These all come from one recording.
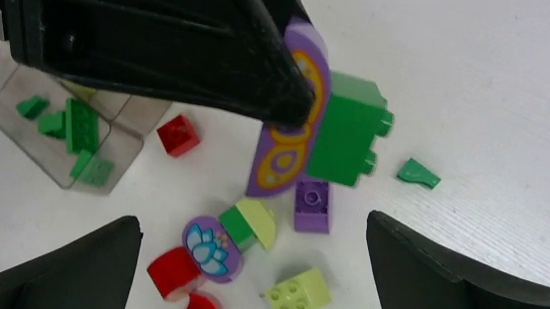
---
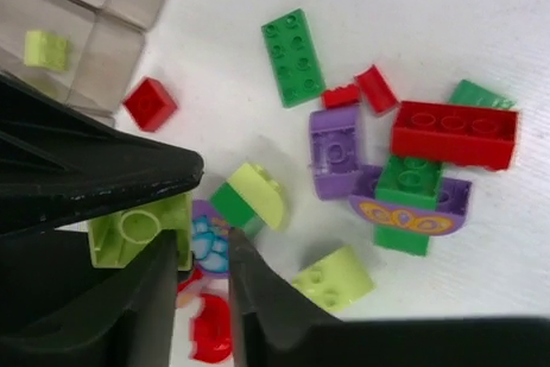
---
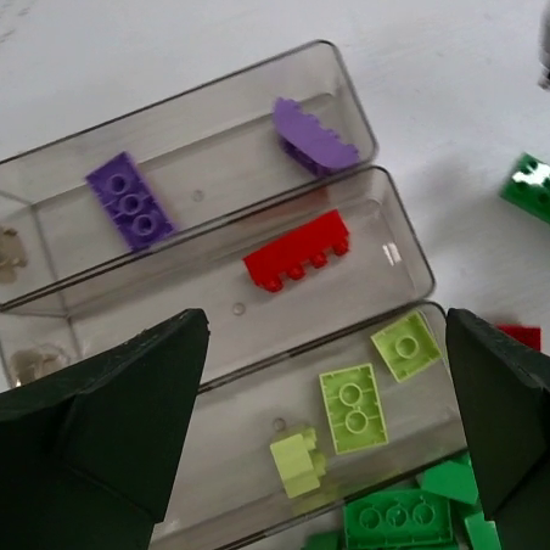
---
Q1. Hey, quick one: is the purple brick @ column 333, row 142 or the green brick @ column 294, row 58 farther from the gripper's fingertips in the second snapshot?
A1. green brick

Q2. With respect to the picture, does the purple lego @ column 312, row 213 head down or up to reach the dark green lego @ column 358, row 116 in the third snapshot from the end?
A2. up

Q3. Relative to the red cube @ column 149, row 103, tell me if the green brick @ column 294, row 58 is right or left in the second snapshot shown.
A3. right

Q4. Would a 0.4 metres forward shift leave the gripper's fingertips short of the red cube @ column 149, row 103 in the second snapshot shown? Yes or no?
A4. no

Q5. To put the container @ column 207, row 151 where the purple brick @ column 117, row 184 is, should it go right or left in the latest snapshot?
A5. left

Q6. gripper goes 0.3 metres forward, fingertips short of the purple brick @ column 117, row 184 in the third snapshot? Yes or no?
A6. no

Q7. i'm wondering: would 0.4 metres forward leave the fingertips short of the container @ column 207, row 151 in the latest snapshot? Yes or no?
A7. no

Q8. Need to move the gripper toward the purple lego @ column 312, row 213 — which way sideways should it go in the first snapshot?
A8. right

